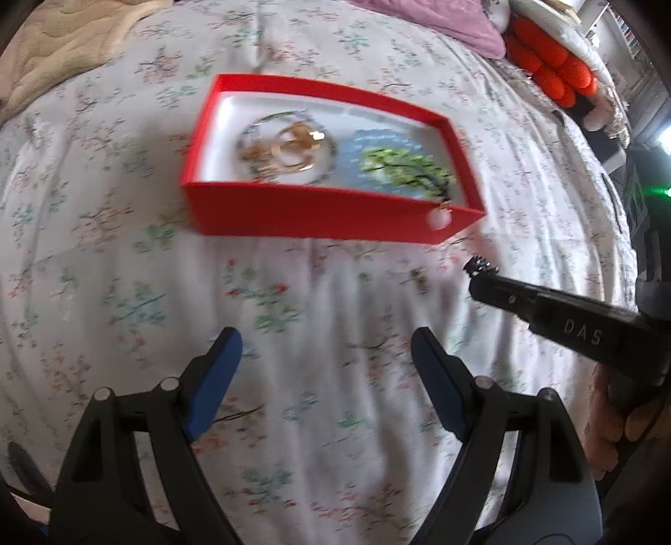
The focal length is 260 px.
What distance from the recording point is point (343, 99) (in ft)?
0.51

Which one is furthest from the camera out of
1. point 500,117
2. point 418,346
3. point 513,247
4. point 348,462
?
point 500,117

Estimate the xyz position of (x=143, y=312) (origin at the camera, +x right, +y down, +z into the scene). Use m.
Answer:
(-0.105, 0.028, 0.121)

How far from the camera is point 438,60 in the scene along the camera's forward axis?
0.27 metres

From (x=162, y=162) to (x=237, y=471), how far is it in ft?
0.69

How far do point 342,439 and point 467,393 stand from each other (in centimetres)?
9.8

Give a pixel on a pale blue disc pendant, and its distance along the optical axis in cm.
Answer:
(399, 166), 14.7 cm

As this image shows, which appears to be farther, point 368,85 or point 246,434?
point 368,85

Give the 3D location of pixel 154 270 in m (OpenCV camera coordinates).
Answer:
(-0.101, 0.003, 0.129)

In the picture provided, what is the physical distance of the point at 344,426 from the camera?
13.4 centimetres

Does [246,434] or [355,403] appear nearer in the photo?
[246,434]

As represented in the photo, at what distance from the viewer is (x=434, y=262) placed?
0.18m

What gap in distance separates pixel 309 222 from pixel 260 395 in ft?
0.34

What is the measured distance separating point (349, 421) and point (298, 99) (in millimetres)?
210

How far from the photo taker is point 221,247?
148 mm

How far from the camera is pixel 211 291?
0.14 meters

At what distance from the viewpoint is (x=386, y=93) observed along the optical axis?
236 mm

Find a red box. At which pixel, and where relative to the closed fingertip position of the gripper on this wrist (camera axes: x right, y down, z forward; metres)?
[318, 216], offset (-0.003, -0.061, 0.008)

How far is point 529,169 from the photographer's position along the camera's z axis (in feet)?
0.89

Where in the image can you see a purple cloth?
(453, 25)
